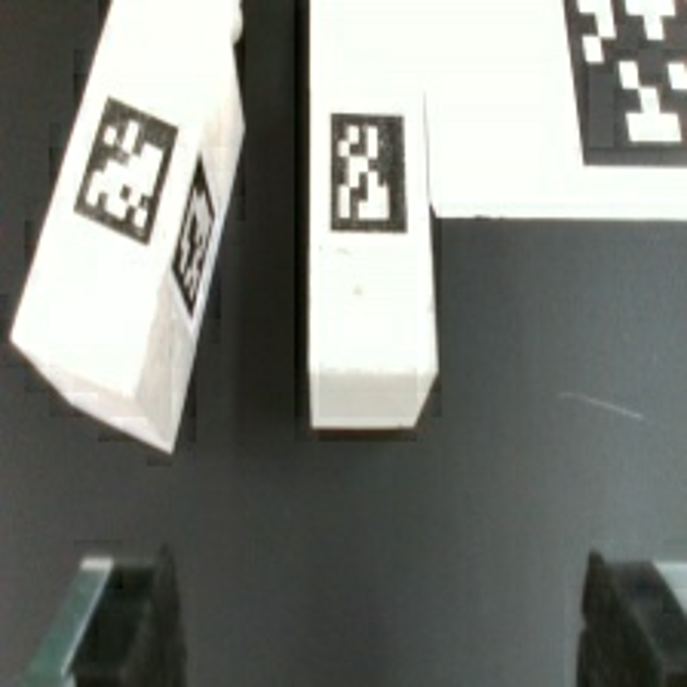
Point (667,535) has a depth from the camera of 14cm.
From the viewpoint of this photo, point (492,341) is 15cm away.
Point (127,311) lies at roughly 11cm from the camera.
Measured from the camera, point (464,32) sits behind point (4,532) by 4cm.
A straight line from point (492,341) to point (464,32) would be 6cm long.
